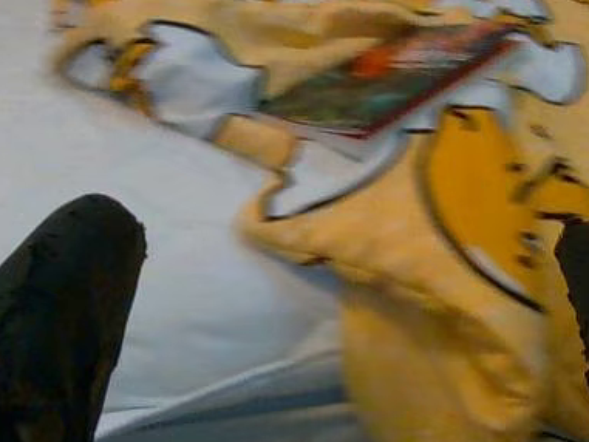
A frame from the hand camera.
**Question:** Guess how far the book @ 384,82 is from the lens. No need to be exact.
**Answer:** 49 cm.

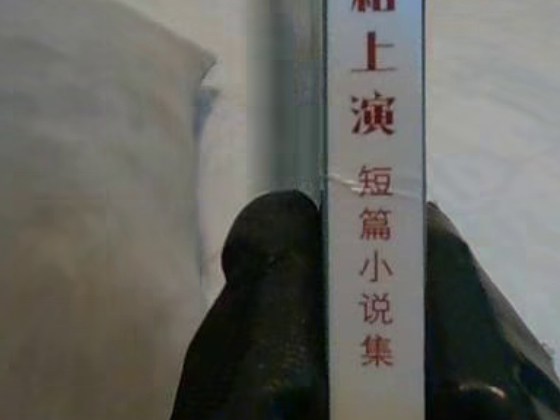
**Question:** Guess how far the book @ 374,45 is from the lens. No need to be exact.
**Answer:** 6 cm.

